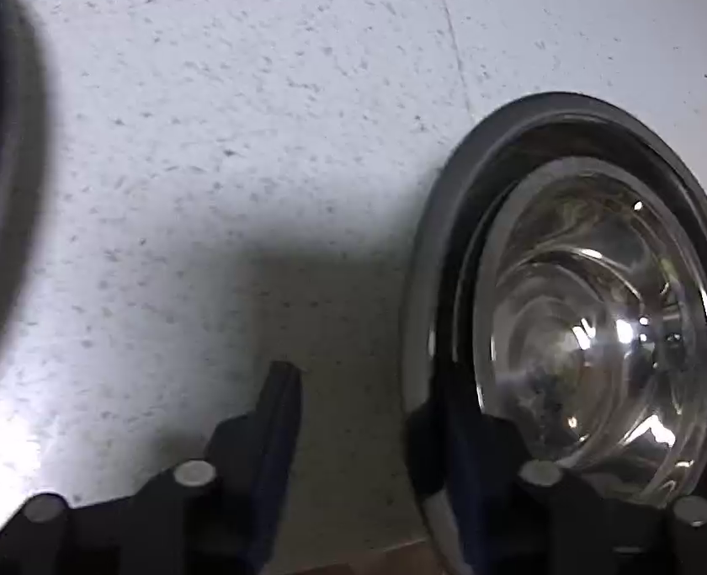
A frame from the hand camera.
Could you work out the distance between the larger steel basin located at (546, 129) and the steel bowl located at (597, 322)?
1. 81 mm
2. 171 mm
1
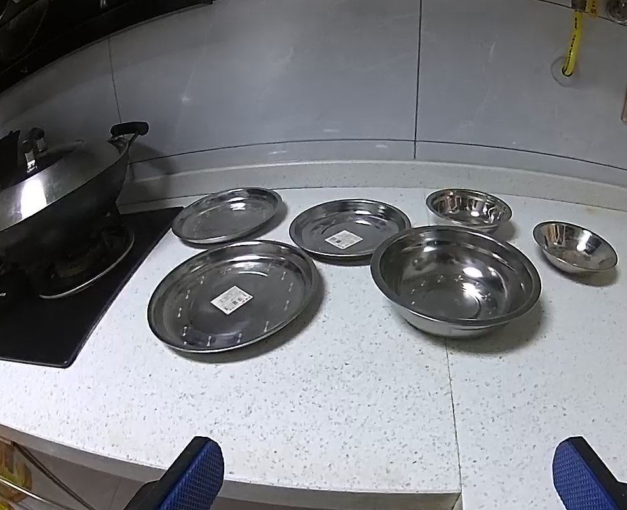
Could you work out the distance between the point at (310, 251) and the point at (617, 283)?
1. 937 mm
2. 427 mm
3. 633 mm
2
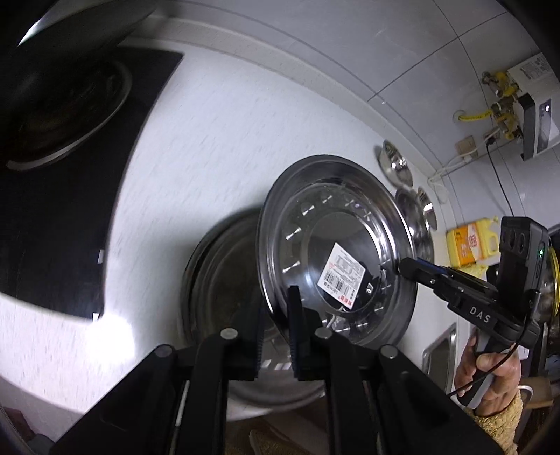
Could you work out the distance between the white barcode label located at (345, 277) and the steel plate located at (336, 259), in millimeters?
17 mm
